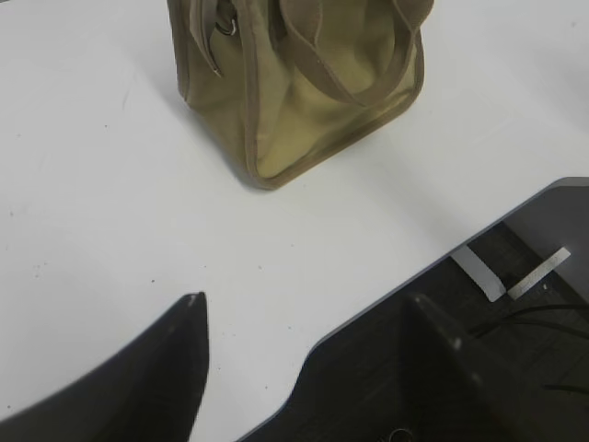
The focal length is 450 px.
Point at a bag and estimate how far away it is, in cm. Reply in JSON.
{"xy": [291, 80], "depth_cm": 36.1}
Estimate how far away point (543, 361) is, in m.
1.024
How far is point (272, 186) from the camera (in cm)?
41.5
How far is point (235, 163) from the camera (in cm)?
43.7
